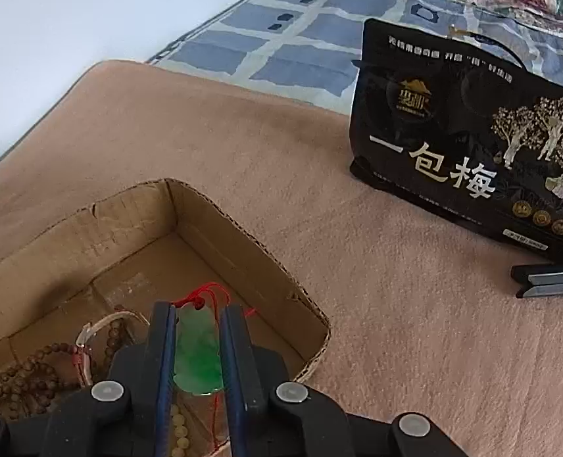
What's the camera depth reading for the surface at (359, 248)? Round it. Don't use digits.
thirty-two centimetres

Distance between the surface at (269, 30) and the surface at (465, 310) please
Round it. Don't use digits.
fifty-two centimetres

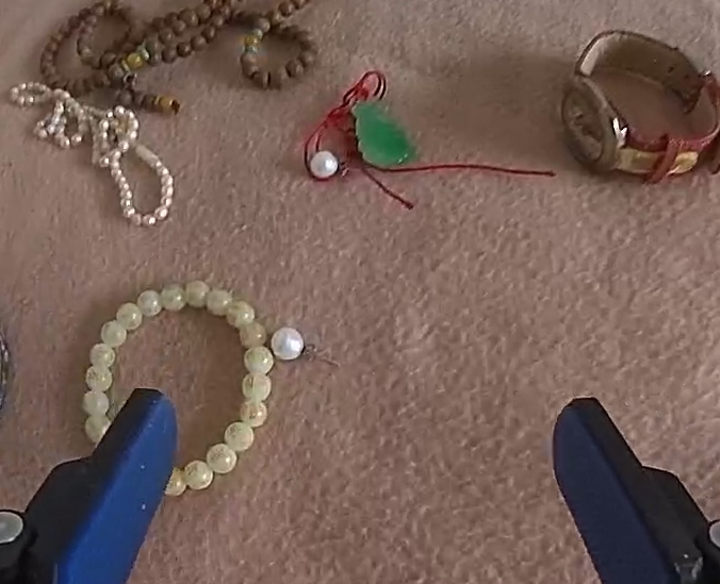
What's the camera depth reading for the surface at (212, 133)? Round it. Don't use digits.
twenty-two centimetres

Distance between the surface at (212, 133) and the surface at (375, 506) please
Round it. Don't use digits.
fourteen centimetres

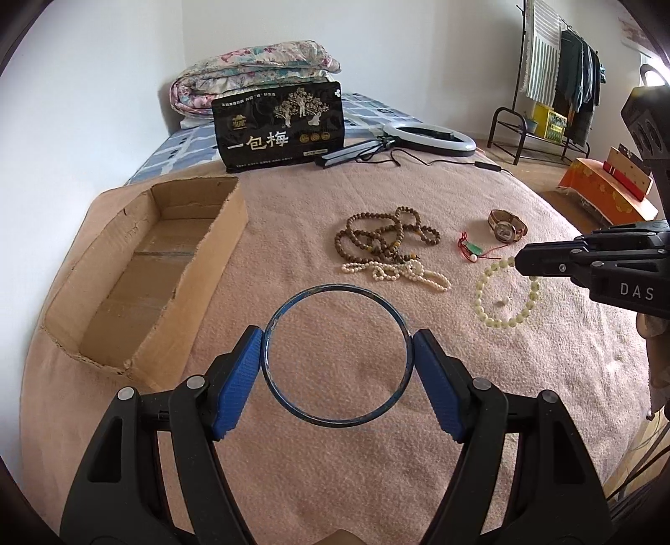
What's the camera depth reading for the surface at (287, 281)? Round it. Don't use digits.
twenty-six centimetres

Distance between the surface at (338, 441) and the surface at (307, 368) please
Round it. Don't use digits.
six centimetres

